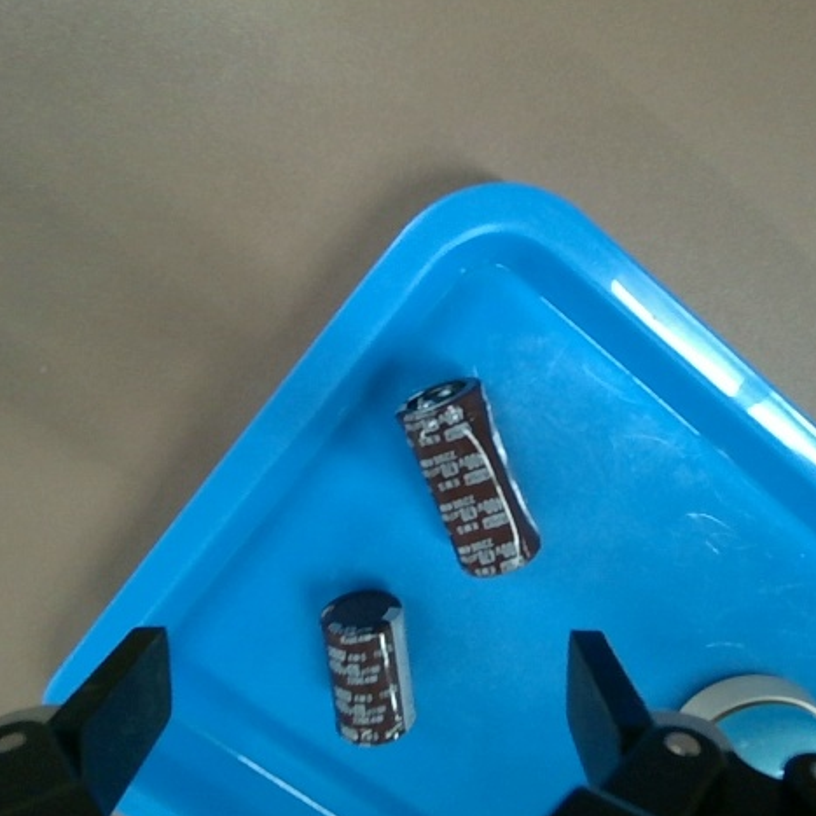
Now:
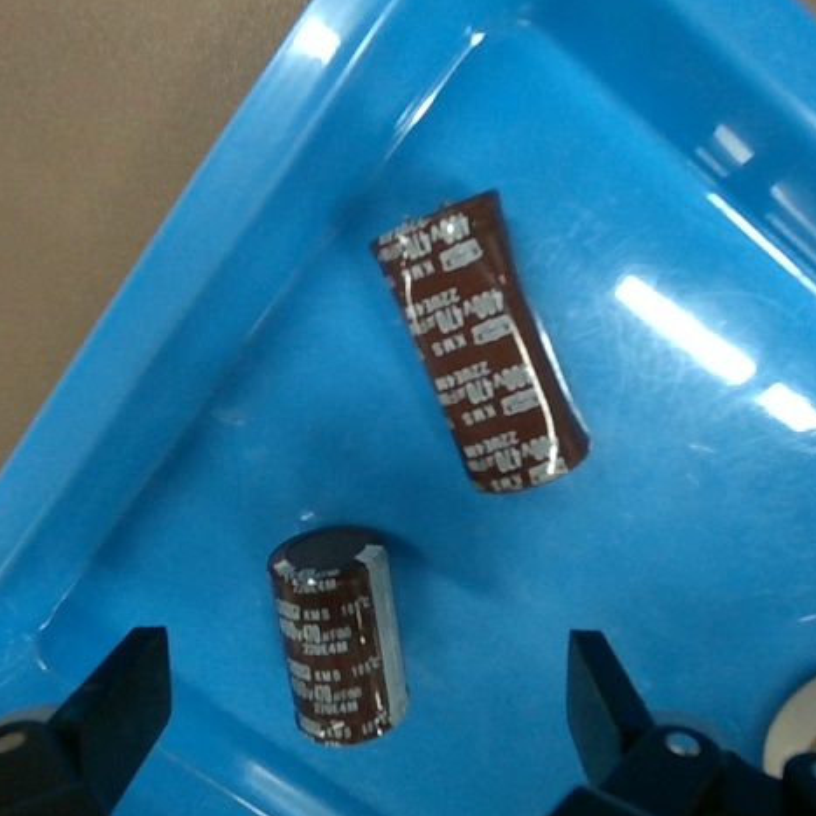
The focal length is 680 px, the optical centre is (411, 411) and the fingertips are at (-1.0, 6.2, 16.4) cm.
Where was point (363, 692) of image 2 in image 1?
[387, 709]
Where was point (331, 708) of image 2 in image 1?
[364, 720]
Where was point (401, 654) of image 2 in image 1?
[411, 681]
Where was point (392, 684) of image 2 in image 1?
[406, 702]
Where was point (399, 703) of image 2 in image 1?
[410, 715]
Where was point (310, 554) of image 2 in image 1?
[350, 615]
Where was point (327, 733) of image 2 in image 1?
[360, 737]
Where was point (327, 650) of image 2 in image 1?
[363, 681]
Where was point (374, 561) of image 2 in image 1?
[395, 619]
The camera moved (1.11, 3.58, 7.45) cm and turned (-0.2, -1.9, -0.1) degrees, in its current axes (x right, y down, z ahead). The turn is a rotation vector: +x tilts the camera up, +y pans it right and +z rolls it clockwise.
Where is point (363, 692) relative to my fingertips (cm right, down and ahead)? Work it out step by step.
Match in image 1: (387, 709)
Lens distortion: small
Corrected for the turn = (387, 709) rotated by (0.2, 1.9, 0.1) degrees = (409, 706)
Disparity in x = 409 − 363 = 46 px
Pixels from centre = 409 − 411 = -2 px
Depth = (focal length × move right − pixels from centre × move ahead) / disparity = (680 × 1.11 − (-2) × 7.45) / 46 = (754.8 − (-14.9)) / 46 = 769.7 / 46 = 16.7 cm
Right of the camera = (x − centre x) × depth / focal length = (363 − 411) × 16.7 / 680 = -1.2 cm
Down from the camera = (y − centre y) × depth / focal length = (692 − 411) × 16.7 / 680 = 6.9 cm
From the fingertips = (right, down, depth) − fingertips = (-1.2, 6.9, 16.7) − (-1.0, 6.2, 16.4) = (-0.2, 0.7, 0.3) cm
If I closed now, would that point be between the fingertips? yes
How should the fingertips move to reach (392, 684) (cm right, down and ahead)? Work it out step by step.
Match in image 1: (406, 702)
Lens distortion: small
Corrected for the turn = (406, 702) rotated by (0.2, 1.9, 0.1) degrees = (428, 699)
Disparity in x = 428 − 392 = 36 px
Pixels from centre = 428 − 411 = 17 px
Depth = (focal length × move right − pixels from centre × move ahead) / disparity = (680 × 1.11 − 17 × 7.45) / 36 = (754.8 − 126.65) / 36 = 628.15 / 36 = 17.4 cm
Right of the camera = (x − centre x) × depth / focal length = (392 − 411) × 17.4 / 680 = -0.5 cm
Down from the camera = (y − centre y) × depth / focal length = (684 − 411) × 17.4 / 680 = 7.0 cm
From the fingertips = (right, down, depth) − fingertips = (-0.5, 7.0, 17.4) − (-1.0, 6.2, 16.4) = (0.5, 0.8, 1.0) cm
If I closed now, would that point be between the fingertips? maybe
